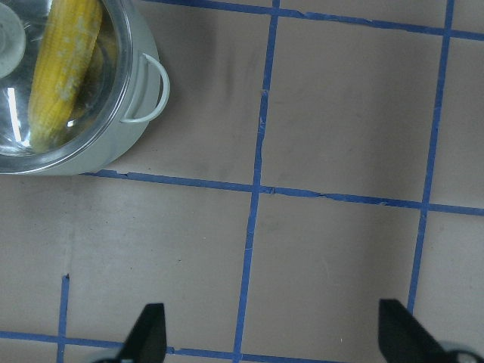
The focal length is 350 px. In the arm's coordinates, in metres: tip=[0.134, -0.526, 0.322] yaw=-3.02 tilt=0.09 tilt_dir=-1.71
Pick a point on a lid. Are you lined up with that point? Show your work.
Lid: at (66, 49)
Where the gripper would land: (247, 223)
Gap right in the image ≈ -0.195 m
Gap up in the image ≈ 0.202 m
Image right, in the arm's axes = (cos(yaw), sin(yaw)) = (cos(-3.02), sin(-3.02)) = (-0.993, -0.121)
Image up, in the arm's axes = (-sin(yaw), cos(yaw)) = (0.121, -0.993)
Move = gap right × image right + gap up × image up = -0.195 × (-0.993, -0.121) + 0.202 × (0.121, -0.993) = (0.218, -0.177) m
New position = tip + move = (0.134, -0.526) + (0.218, -0.177) = (0.352, -0.703) m
Length of the move = √(0.218² + (-0.177)²) = 0.281 m
Lined up (within 0.02 m)? 0.281 ≥ 0.02, so no
